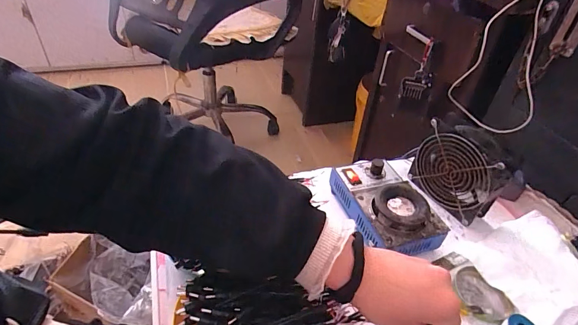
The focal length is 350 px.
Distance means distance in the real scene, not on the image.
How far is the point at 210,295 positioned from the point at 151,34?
3.174 feet

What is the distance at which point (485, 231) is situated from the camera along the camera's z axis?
1.606 feet

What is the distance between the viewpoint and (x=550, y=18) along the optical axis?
0.52 meters

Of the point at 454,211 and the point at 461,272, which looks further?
the point at 454,211

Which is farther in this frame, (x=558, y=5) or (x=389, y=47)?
(x=389, y=47)

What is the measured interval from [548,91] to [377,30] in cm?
58.2

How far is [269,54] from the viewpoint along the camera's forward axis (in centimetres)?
111.4

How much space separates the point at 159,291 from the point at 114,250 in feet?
1.41

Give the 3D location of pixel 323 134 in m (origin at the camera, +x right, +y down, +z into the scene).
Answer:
(0.152, -0.121, 1.528)

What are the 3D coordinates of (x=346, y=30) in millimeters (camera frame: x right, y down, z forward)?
(188, -433, 1140)

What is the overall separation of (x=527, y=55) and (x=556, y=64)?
0.05 meters

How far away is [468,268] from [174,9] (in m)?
0.95

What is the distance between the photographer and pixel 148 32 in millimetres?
1063

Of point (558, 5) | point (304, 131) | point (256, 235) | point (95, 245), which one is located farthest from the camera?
point (304, 131)

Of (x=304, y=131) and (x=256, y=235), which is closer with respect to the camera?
(x=256, y=235)

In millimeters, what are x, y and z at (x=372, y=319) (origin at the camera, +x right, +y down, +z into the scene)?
(72, 134, 298)

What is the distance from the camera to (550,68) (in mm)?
536

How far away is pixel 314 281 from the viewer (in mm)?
281

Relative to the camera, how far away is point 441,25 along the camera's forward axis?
2.395ft

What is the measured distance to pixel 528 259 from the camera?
43.7 centimetres

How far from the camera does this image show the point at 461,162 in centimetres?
47.5

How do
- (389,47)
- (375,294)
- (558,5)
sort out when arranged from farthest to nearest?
(389,47) > (558,5) > (375,294)

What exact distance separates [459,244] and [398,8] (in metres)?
0.68
